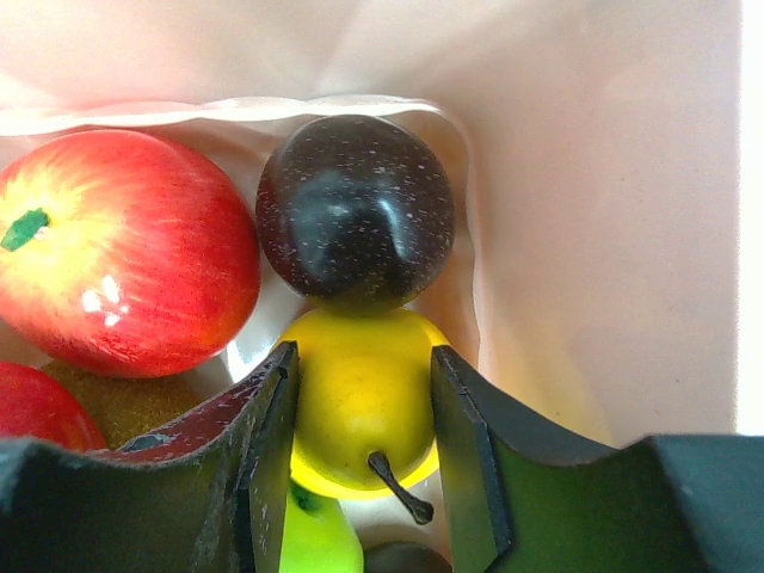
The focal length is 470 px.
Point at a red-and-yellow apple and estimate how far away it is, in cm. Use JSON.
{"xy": [131, 253], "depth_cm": 12.0}
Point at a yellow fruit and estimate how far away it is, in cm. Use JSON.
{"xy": [364, 402], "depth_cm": 12.5}
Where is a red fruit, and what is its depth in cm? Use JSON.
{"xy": [38, 408], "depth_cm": 11.1}
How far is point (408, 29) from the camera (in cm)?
10.7
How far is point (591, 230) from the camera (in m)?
0.104
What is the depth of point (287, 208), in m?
0.124
